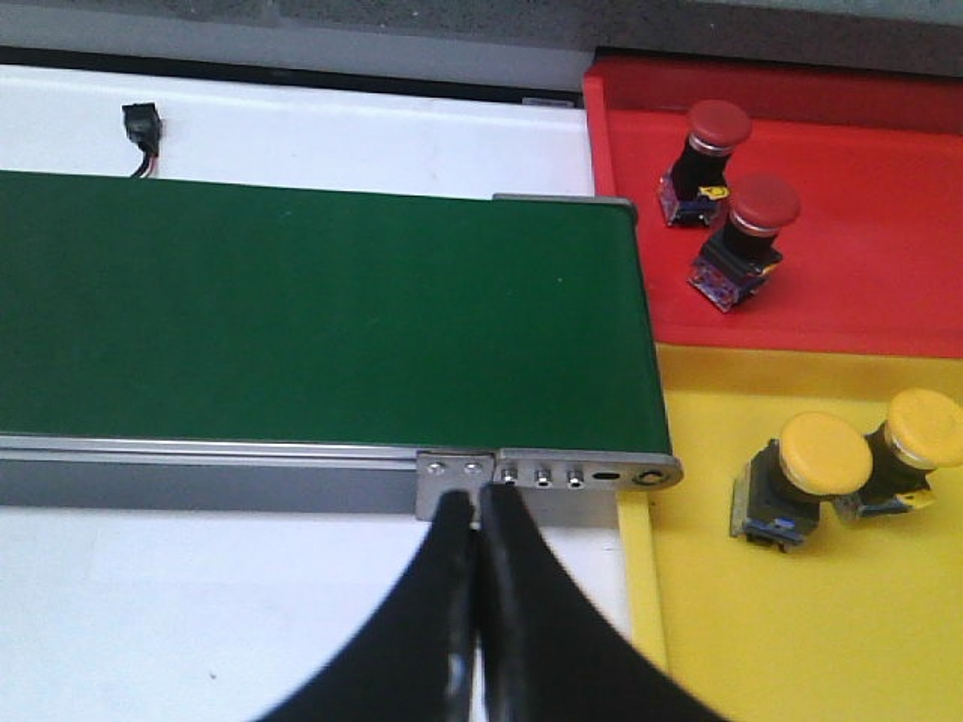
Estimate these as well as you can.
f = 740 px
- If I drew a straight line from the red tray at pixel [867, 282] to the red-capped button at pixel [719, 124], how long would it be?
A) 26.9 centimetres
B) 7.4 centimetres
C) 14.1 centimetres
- C) 14.1 centimetres
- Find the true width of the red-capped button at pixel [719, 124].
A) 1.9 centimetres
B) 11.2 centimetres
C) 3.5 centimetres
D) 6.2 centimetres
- C) 3.5 centimetres
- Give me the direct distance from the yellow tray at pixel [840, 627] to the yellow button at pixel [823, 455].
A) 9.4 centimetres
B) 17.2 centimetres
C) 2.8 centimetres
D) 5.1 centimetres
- A) 9.4 centimetres
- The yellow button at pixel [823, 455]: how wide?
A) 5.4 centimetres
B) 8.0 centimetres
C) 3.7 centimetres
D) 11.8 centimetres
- C) 3.7 centimetres
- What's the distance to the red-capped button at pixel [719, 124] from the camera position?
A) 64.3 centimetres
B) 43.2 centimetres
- B) 43.2 centimetres
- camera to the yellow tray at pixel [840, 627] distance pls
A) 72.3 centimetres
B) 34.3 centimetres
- B) 34.3 centimetres
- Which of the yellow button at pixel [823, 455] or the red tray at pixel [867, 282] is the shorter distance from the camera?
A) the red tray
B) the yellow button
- B) the yellow button
